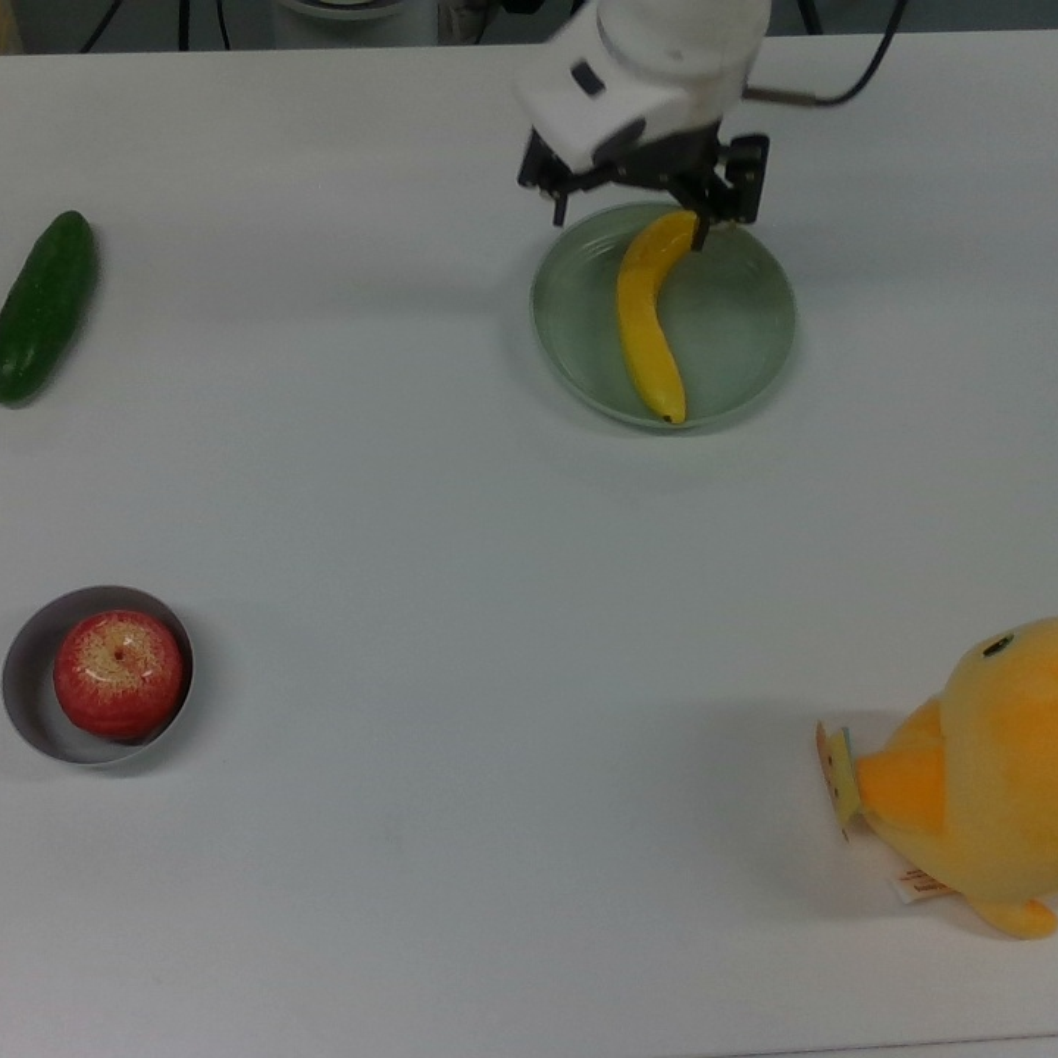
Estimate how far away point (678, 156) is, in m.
0.739
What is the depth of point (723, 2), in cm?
61.0
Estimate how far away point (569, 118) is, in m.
0.671
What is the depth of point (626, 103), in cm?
66.6
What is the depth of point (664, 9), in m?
0.624
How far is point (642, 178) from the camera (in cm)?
80.4
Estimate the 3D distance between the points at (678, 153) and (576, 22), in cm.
9.9
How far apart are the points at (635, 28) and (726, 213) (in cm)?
20.6
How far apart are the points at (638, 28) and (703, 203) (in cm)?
18.1
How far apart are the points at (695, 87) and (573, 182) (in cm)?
16.1
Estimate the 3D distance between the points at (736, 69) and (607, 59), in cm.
6.6
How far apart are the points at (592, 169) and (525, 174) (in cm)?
4.7
